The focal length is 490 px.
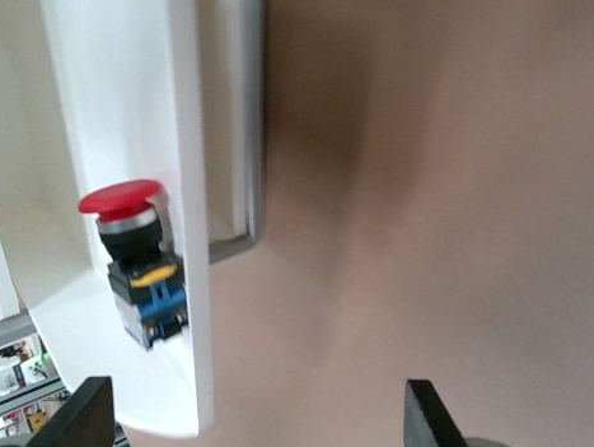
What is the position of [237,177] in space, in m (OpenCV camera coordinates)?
(-0.053, -0.040, 0.433)

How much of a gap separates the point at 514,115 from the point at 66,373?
0.326 metres

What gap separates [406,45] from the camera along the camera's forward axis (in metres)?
0.281

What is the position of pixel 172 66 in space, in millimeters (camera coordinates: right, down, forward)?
(-53, -66, 207)

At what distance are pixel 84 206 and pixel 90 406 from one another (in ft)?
0.573

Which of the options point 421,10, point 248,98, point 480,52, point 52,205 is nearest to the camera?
point 480,52

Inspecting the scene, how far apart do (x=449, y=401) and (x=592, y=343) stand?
4.43 inches

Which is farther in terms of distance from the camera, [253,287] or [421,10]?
[253,287]

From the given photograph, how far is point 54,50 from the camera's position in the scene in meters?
0.358

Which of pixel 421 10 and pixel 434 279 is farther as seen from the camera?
pixel 434 279

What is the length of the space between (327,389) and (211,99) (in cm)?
27.7

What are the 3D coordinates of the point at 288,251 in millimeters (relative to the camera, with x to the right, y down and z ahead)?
(-8, 25, 436)

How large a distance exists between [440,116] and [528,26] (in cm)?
6.4

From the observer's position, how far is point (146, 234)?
29.0 cm

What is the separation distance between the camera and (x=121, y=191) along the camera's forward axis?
28.7cm

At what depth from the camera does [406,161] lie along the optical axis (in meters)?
0.303

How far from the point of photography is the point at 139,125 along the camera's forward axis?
29.7 cm

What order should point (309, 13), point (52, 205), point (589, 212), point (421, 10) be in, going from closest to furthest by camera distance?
1. point (589, 212)
2. point (421, 10)
3. point (309, 13)
4. point (52, 205)

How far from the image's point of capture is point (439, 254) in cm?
30.1

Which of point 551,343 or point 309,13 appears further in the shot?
point 309,13

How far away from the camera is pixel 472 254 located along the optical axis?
282 millimetres

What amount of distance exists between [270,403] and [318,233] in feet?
0.813

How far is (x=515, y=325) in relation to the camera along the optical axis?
0.890 ft
